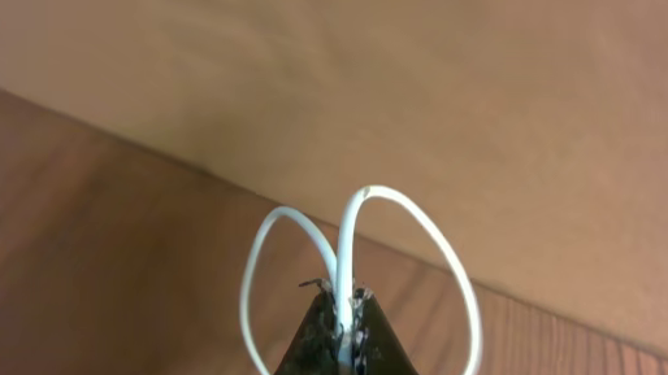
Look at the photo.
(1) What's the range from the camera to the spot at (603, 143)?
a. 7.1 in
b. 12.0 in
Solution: a.
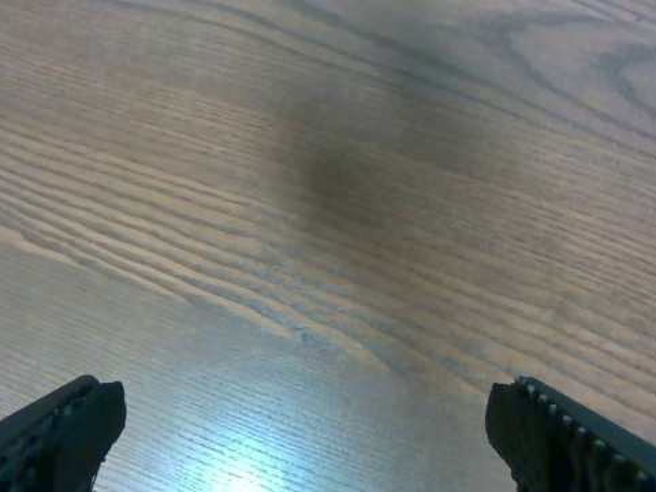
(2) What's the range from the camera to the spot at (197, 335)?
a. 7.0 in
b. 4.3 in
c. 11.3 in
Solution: c.
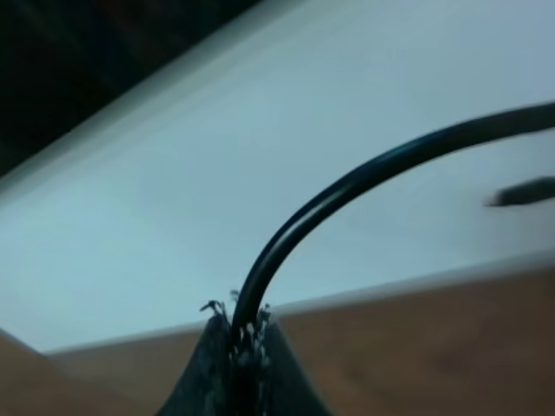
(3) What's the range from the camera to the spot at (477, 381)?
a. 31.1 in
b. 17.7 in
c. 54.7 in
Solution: b.
